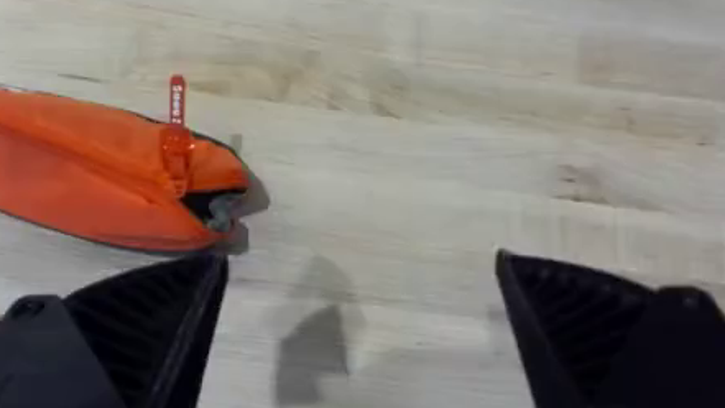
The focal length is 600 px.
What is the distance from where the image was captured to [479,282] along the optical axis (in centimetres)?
41.0

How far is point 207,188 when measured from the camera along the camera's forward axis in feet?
1.182

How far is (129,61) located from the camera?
446mm

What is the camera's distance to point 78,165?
0.341 metres

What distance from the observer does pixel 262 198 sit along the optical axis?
0.421 meters

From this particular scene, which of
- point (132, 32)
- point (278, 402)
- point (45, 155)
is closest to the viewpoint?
point (45, 155)

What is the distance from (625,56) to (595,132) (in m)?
0.068

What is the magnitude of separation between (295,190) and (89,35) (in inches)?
7.78

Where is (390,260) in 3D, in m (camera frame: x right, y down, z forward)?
(0.019, 0.039, 0.412)

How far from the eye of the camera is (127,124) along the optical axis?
0.362m

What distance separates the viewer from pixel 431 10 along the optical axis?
1.527 ft

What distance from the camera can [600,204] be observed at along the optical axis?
16.83 inches

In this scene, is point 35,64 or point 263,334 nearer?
point 263,334

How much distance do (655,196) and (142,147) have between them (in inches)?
13.66

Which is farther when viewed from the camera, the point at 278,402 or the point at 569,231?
the point at 569,231

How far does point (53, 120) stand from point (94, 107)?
0.031 meters

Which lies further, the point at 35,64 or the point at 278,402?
the point at 35,64

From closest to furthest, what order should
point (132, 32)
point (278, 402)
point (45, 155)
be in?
point (45, 155) → point (278, 402) → point (132, 32)

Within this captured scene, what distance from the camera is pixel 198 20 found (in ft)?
1.498

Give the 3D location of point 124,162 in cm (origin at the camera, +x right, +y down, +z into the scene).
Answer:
(-13.6, -2.4, 34.1)

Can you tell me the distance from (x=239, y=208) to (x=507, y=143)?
19.7 centimetres

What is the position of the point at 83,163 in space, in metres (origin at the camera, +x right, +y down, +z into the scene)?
(-0.159, -0.023, 0.341)

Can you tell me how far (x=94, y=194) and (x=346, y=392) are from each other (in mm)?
197
